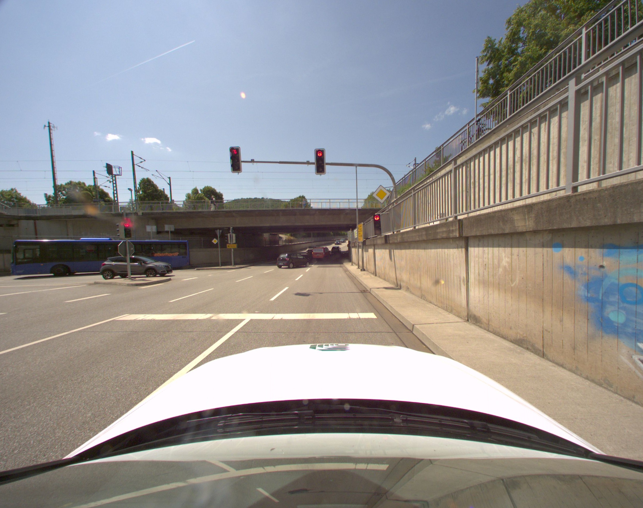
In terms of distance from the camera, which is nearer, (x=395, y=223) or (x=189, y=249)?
(x=395, y=223)

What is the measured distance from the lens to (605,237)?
2269 millimetres

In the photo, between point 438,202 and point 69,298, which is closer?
point 438,202

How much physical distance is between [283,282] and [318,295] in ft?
14.5

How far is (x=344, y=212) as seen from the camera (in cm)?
3067

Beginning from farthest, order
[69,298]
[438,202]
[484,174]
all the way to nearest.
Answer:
[69,298] > [438,202] > [484,174]

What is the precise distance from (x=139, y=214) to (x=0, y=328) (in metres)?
25.6

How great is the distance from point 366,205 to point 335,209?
393cm

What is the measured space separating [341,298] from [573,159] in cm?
636

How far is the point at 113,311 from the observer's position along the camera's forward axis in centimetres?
642

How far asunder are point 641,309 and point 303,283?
10.7 m

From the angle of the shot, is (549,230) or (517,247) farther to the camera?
(517,247)

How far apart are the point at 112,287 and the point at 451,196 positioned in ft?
48.6

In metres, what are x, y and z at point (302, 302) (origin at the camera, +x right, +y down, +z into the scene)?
(-0.74, 1.52, 7.45)

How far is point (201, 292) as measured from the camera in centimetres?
967

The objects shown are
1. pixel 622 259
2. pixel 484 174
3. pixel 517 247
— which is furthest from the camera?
pixel 484 174

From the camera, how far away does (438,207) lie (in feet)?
19.0

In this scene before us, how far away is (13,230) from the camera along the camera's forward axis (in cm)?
2474

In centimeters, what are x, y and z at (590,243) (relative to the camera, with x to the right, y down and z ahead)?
(264, -9, 240)

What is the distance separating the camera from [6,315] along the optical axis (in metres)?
6.19

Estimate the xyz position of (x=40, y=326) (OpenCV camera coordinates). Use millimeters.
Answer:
(-6123, 1557, 5157)

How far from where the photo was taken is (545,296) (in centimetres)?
293

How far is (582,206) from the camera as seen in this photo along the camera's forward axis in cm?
236
